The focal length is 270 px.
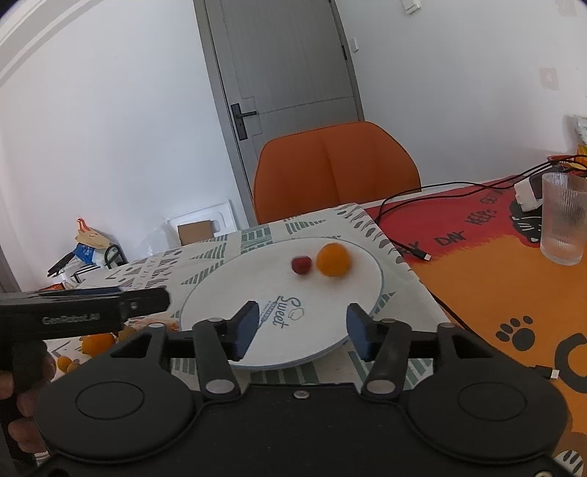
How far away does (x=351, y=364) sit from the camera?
203 mm

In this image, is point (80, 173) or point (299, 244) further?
point (80, 173)

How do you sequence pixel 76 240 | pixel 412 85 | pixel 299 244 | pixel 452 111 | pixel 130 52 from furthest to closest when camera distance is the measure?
pixel 76 240
pixel 130 52
pixel 412 85
pixel 452 111
pixel 299 244

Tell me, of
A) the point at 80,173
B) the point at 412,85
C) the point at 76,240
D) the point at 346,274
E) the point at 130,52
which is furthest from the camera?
the point at 76,240

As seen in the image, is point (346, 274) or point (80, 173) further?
point (80, 173)

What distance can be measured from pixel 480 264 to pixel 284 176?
22.12 inches

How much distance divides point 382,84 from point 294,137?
774mm

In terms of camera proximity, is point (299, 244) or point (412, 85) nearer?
point (299, 244)

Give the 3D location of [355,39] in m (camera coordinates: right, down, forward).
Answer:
(0.312, -1.179, 1.244)

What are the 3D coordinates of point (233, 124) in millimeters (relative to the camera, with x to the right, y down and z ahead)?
(-411, -711, 1506)

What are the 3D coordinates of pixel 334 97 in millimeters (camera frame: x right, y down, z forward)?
(198, -895, 1517)

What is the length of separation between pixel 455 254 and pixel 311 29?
66.34 inches

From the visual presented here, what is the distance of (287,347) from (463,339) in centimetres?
17.7

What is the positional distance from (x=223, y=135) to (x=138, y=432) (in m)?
1.694

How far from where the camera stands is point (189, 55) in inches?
50.64

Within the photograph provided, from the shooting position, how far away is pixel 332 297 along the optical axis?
27.3 cm

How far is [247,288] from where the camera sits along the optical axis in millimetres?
317

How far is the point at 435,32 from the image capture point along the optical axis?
24.93 inches

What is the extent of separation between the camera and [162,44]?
121.7cm

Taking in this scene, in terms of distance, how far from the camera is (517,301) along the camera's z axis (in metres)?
0.206

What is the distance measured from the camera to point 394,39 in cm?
88.8

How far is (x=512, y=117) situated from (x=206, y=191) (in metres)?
1.624

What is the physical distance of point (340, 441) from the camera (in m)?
0.041
